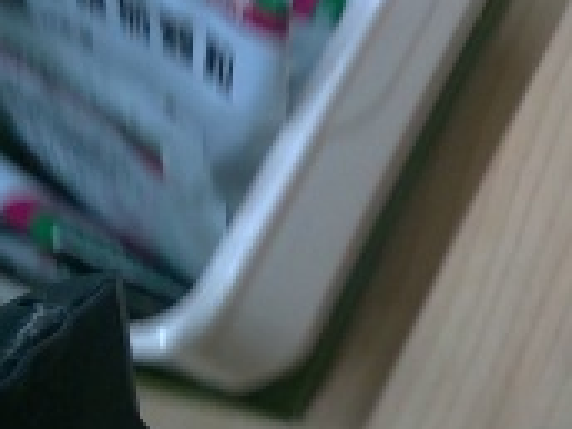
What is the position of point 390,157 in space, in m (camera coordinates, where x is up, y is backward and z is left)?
(0.011, -0.136, -0.020)

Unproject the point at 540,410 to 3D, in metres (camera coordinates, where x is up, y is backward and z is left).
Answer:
(-0.037, -0.128, -0.048)

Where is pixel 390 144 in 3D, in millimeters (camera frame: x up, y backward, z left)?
(13, -135, -20)

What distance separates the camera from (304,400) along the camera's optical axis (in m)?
0.17

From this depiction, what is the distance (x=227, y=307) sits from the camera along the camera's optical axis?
112mm

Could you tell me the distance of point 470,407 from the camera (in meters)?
0.14

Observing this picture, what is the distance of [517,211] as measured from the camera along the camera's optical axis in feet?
0.51

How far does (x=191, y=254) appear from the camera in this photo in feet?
0.48

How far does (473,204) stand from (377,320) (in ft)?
0.12

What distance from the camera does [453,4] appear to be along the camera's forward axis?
0.14m

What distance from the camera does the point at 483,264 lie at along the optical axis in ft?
0.51

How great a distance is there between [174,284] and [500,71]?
96mm

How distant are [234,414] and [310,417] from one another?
0.089 ft

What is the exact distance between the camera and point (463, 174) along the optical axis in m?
0.17

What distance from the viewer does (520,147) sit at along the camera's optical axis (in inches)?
6.42

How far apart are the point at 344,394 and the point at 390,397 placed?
1.4cm

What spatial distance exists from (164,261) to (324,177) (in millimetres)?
44

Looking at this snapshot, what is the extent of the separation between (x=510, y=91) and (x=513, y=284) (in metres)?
0.05
